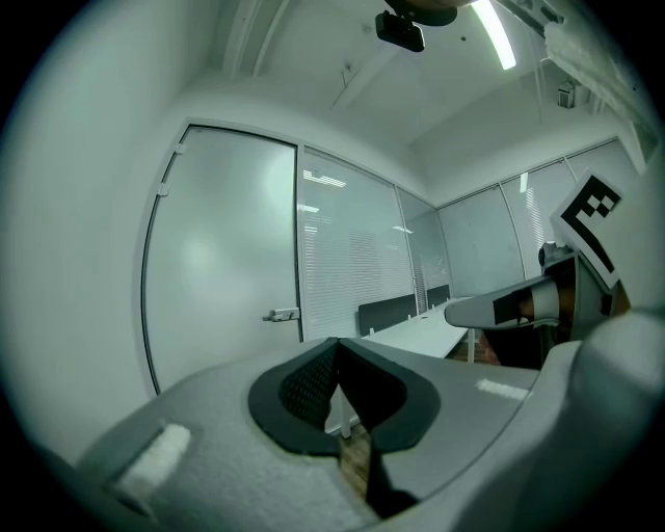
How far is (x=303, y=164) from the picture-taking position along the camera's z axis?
1121 mm

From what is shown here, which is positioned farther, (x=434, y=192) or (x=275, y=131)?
(x=434, y=192)

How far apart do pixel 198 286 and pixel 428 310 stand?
2063 mm

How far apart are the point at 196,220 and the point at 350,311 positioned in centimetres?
112.2

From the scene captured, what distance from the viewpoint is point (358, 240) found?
127.1 cm

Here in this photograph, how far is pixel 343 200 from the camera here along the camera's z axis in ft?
4.165

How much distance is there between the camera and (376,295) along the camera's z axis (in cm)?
125.6

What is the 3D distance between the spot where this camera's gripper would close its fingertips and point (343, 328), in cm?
101.2

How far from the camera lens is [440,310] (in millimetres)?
1517

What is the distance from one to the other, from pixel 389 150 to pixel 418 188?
0.753 metres

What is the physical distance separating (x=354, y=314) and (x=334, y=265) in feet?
1.282

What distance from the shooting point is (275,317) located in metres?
0.806

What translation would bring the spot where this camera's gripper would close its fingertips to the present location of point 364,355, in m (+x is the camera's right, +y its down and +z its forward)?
(0.009, -0.001, -0.030)

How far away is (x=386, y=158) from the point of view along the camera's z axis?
6.086 ft

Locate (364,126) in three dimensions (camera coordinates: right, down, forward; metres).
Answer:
(0.431, -1.969, 1.798)

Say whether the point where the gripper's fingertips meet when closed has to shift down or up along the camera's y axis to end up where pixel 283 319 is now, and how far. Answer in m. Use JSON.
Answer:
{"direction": "down", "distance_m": 0.260}

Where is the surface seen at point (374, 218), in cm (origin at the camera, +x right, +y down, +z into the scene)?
(38.6, -42.9, 143.6)

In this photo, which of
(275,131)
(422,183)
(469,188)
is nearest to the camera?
(275,131)

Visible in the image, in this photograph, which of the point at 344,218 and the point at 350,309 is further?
the point at 344,218

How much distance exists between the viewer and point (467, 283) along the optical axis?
2006mm

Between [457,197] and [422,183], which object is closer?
[457,197]

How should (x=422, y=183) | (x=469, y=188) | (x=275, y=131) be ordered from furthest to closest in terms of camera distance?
(x=422, y=183)
(x=469, y=188)
(x=275, y=131)

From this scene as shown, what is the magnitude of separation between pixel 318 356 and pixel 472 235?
9.466 ft

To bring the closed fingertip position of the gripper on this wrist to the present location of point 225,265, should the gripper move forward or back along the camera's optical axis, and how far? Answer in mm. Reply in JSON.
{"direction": "forward", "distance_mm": 624}

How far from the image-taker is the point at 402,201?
1802mm

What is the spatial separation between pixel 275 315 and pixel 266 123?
1.486 metres

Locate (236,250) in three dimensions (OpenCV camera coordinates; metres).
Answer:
(-0.534, -0.070, 0.776)
